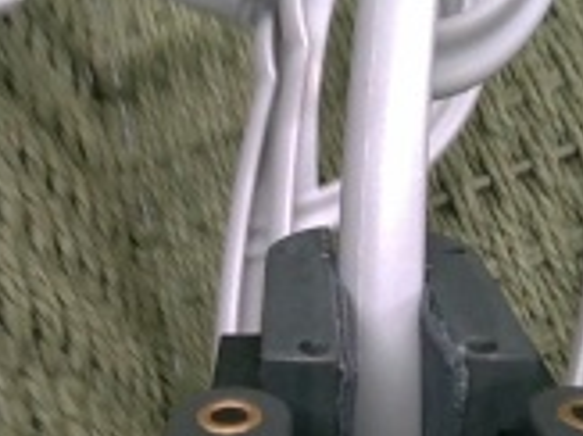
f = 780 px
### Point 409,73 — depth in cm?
9.2 cm

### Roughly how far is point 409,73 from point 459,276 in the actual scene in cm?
2.5 cm

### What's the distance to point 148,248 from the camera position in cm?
23.1 cm

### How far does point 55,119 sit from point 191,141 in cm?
4.7 cm

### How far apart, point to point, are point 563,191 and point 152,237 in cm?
11.8 cm

